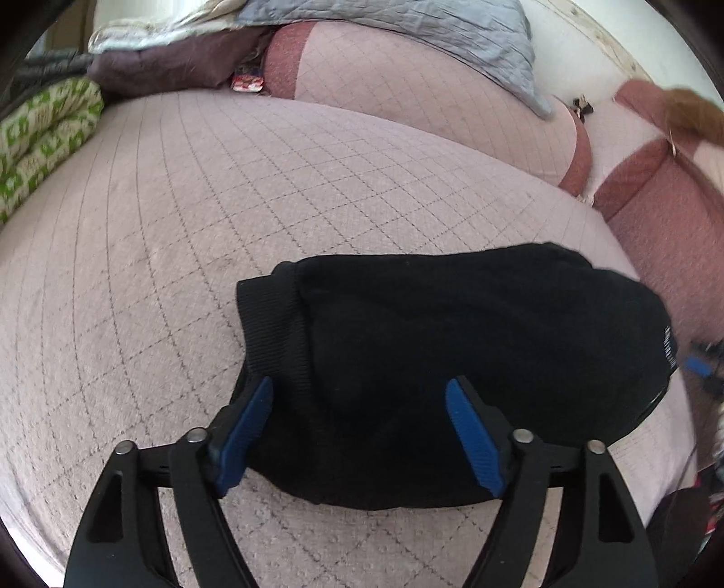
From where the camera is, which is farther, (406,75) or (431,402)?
(406,75)

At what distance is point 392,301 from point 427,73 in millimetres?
509

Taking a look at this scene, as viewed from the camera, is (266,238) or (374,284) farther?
(266,238)

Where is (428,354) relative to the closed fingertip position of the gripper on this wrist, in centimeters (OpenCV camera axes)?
(3.7, -0.7, 1.6)

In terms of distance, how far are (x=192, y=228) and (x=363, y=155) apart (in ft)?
0.699

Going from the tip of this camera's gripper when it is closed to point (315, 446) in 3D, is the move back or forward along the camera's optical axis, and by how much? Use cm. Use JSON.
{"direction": "back", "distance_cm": 2.3}

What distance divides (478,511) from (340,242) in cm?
20.0

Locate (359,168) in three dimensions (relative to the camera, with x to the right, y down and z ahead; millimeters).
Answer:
(-1, -146, 277)

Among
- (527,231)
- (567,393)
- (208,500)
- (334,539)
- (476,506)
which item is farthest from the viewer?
(527,231)

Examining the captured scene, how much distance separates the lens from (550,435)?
5.22 inches

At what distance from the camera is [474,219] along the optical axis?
275 mm

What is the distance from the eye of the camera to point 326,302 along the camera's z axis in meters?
0.150

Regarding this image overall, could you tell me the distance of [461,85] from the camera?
1.301 feet

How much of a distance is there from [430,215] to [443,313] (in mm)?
130

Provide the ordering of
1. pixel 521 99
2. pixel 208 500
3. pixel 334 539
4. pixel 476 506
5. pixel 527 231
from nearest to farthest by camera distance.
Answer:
pixel 208 500 → pixel 334 539 → pixel 476 506 → pixel 527 231 → pixel 521 99

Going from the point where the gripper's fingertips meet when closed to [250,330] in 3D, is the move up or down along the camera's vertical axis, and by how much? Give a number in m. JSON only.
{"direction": "up", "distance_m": 0.021}

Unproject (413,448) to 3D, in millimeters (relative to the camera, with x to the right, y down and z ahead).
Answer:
(24, 66, 114)

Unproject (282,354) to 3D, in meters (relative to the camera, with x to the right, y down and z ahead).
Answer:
(-0.036, 0.024, 0.125)

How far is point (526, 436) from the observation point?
6.6cm

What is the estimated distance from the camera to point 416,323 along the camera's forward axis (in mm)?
158

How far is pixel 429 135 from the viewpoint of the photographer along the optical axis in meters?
0.425

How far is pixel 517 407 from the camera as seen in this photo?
0.140 metres

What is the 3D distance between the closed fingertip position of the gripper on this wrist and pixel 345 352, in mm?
14

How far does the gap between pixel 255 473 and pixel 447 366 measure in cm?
11.2

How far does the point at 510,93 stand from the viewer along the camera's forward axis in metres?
0.389

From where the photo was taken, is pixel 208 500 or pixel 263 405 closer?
pixel 208 500

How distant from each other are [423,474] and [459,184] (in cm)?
32.4
